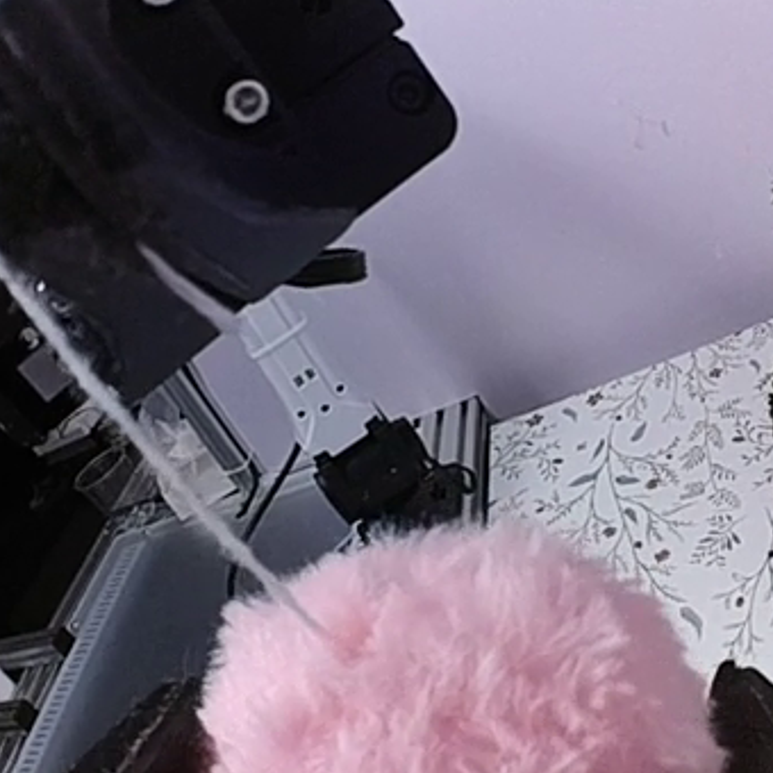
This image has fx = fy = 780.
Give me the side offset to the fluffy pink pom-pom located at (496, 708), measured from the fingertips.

4 millimetres to the right

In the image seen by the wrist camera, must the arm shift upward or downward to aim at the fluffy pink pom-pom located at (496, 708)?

up

